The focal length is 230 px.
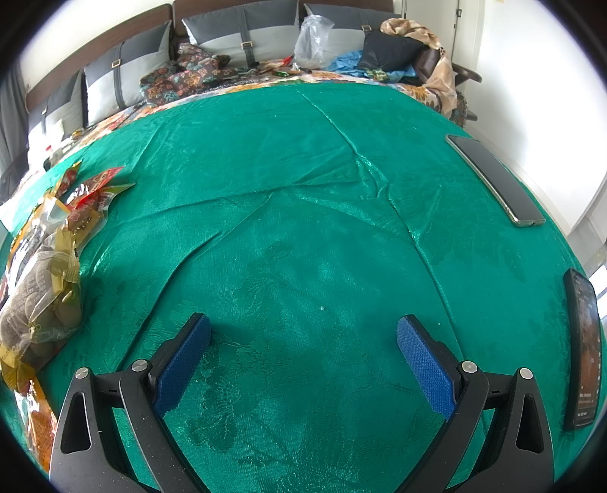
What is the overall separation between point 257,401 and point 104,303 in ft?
0.420

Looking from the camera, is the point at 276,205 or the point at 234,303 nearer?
the point at 234,303

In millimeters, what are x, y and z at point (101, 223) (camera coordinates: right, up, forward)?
(-195, 28, 167)

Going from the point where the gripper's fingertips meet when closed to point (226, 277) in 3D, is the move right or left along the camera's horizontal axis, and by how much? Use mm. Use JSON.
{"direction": "left", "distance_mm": 46}

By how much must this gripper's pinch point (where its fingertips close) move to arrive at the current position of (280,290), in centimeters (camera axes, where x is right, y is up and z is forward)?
(-1.2, 1.5, 0.4)

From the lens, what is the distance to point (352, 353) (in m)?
0.111

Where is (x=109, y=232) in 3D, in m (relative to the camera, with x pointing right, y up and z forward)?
(-0.175, 0.018, 0.162)

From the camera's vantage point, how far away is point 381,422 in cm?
8.8

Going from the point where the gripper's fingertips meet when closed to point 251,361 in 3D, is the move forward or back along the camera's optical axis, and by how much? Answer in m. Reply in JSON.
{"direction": "back", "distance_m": 0.021}

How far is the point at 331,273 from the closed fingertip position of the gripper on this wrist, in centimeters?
3.1

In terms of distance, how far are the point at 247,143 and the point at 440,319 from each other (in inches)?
9.65

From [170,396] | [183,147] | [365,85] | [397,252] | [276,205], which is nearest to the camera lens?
[170,396]

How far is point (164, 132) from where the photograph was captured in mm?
285

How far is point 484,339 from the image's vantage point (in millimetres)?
107

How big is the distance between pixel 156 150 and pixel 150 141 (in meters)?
0.050

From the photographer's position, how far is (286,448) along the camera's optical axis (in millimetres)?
82

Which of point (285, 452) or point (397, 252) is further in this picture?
point (397, 252)

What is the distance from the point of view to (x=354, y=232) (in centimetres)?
15.9

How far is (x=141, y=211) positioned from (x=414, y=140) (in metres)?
0.318

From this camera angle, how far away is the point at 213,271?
5.51 inches

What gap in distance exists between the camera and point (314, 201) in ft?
0.580

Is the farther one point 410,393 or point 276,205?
point 276,205

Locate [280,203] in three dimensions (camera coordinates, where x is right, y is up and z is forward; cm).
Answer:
(-1.6, 3.7, 17.6)

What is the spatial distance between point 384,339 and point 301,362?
45mm

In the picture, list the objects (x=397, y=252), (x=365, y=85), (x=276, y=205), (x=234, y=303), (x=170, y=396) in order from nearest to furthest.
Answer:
(x=170, y=396) < (x=234, y=303) < (x=397, y=252) < (x=276, y=205) < (x=365, y=85)

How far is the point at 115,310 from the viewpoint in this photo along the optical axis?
4.73 inches

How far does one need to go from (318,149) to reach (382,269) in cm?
14.9
